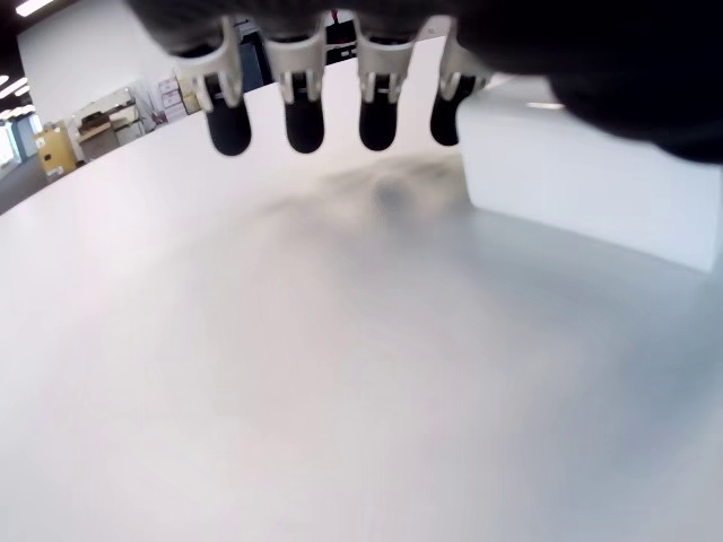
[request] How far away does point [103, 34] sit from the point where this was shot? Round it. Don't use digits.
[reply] Four hundred forty-six centimetres
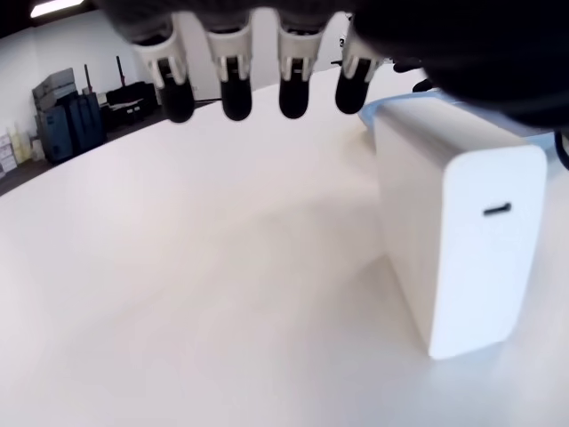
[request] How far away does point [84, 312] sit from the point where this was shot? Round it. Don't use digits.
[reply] Fourteen centimetres
